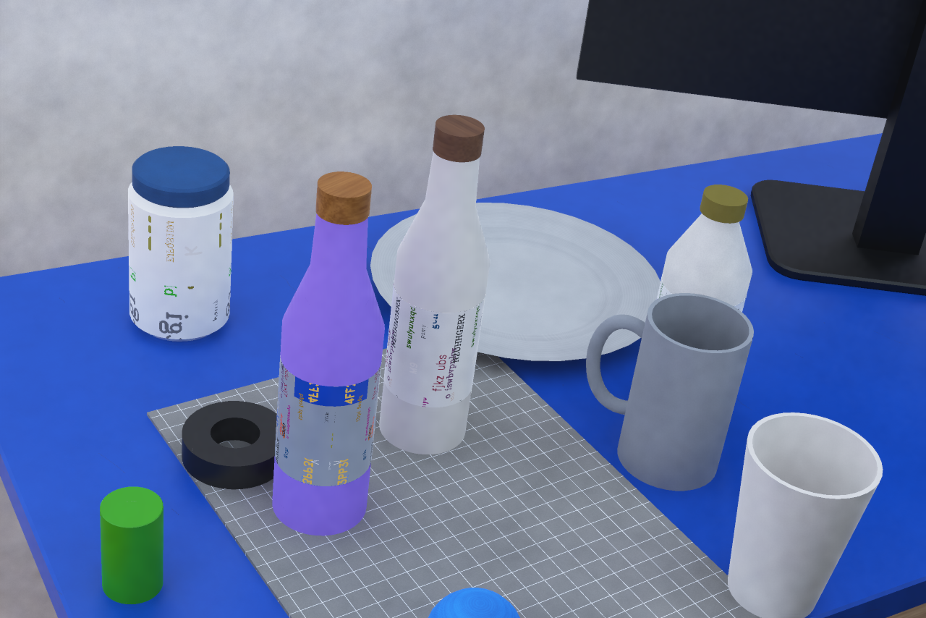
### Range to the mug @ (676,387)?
92.6 cm

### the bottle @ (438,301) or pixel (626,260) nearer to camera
the bottle @ (438,301)

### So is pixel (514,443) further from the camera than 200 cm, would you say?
no

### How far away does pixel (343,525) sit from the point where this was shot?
89.0 cm

